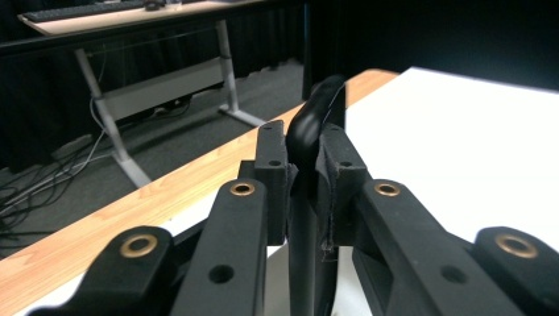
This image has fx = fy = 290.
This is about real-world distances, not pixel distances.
> What is the Euclidean distance between point <33, 90> and point <211, 175>?
Close to 64.0 in.
> What's the camera's distance to point <446, 158>?
It's roughly 14.3 in from the lens.
> Of point <205, 91> and point <211, 175>, which lies nearer to the camera?
Going with point <211, 175>.
> Taking 110 in as the threshold, is point <42, 200> beyond it from the camera? True or false?
false
